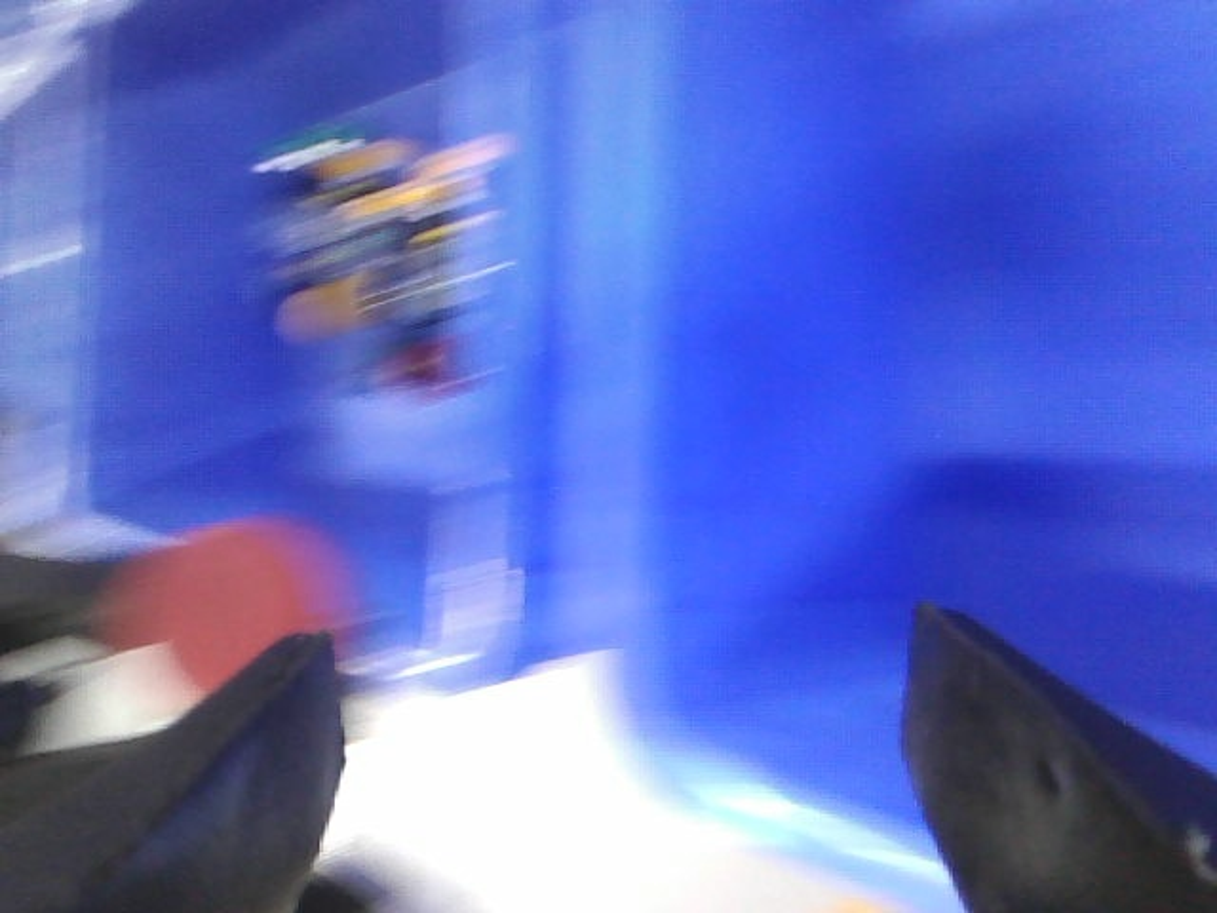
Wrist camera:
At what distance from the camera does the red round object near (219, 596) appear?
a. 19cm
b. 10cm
a

